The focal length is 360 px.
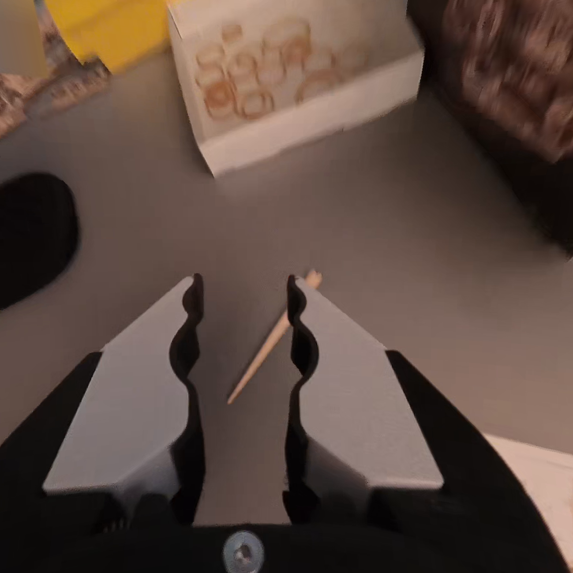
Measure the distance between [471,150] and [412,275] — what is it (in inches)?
3.98

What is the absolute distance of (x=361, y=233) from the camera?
0.846ft

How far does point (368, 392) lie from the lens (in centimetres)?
8.2

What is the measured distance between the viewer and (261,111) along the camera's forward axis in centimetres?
31.6

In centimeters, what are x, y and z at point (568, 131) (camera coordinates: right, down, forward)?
(13.1, -7.2, 18.8)

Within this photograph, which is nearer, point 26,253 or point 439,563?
point 439,563

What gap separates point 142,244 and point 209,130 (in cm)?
11.8

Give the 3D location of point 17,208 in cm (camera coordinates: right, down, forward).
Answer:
(-24.5, -7.0, 30.4)

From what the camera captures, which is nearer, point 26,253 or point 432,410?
point 432,410

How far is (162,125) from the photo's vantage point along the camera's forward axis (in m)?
0.335

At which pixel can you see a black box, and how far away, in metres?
(536, 67), 0.192 metres

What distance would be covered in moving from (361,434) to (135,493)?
45mm

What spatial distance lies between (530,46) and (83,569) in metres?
0.255

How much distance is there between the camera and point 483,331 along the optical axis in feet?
0.724

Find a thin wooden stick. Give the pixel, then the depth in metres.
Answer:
[265, 346], 0.234 metres

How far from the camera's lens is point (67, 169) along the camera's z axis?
339 mm

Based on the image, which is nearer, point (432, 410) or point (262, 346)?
point (432, 410)

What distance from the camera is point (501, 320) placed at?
0.222 metres

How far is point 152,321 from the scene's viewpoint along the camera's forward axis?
0.101 meters
